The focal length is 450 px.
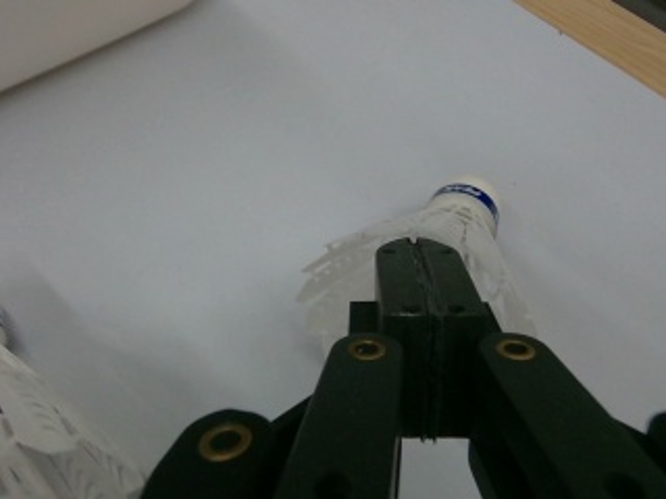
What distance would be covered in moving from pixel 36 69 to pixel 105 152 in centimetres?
4.2

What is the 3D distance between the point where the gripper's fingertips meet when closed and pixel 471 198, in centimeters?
6.2

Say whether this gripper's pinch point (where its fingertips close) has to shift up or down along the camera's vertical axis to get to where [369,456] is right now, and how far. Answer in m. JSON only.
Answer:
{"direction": "down", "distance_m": 0.017}

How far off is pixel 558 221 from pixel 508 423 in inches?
5.53

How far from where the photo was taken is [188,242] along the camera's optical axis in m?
0.16

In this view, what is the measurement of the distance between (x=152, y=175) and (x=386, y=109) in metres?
0.10

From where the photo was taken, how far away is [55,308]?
15.0cm

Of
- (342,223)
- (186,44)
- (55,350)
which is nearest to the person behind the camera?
(55,350)

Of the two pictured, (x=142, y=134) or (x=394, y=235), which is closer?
(x=394, y=235)

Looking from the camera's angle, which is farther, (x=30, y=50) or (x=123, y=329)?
(x=30, y=50)

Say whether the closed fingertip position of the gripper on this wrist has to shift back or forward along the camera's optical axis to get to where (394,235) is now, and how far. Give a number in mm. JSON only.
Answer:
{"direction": "forward", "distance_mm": 39}

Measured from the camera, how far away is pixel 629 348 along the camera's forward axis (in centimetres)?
15.2

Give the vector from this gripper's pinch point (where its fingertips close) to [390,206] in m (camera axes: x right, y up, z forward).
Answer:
(0.003, 0.023, 0.064)

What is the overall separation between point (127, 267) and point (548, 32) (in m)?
0.23

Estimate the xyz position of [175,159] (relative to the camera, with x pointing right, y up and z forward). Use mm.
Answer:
(-60, 35, 180)

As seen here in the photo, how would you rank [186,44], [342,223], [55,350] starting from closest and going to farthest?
[55,350] → [342,223] → [186,44]

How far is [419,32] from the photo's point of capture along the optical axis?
8.82 inches

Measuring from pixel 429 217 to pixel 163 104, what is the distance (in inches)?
4.72

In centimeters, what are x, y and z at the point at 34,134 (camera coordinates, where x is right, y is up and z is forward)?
(-11.2, 4.4, 18.1)

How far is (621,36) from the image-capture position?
26.7 cm

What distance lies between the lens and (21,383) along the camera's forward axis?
0.10 meters

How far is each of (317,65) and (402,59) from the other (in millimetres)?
41

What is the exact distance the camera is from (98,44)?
0.634 ft

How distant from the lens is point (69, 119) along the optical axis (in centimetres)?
18.5

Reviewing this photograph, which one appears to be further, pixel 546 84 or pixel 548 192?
pixel 546 84

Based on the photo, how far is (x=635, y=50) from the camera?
0.26 m

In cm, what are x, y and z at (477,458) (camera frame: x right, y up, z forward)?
(2.4, -3.4, 7.2)
